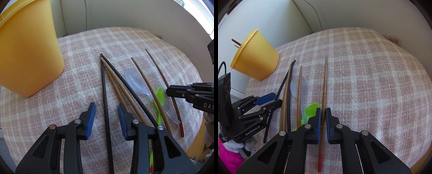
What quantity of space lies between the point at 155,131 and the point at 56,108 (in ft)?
0.446

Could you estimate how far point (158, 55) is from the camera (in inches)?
7.44

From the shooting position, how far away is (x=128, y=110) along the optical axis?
12.3cm

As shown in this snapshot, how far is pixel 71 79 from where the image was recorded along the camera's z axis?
13.7 cm

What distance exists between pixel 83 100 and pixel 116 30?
21.9 cm

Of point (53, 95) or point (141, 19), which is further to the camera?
point (141, 19)

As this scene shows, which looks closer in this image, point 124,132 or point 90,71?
point 124,132

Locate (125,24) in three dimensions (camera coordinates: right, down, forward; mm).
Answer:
(82, -268, 284)

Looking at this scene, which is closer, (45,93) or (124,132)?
(124,132)

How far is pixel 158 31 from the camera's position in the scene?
0.260 metres

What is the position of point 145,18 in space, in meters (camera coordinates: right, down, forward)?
(0.157, -0.272, 0.231)

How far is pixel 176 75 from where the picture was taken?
6.58 inches

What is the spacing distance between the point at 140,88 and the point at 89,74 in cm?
9.3

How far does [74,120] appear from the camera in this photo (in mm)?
78

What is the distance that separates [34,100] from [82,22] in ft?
1.304

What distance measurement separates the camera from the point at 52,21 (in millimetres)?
63

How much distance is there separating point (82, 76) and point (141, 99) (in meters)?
0.108

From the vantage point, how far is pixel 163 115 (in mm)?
120

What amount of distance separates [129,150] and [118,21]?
1.379 feet

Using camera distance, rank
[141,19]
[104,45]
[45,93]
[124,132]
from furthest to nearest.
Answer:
[141,19]
[104,45]
[45,93]
[124,132]

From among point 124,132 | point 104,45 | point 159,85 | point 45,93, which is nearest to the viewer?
point 124,132

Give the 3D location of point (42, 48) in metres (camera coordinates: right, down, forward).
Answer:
(-0.076, -0.044, 0.072)

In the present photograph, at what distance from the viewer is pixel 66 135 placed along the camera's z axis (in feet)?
0.186
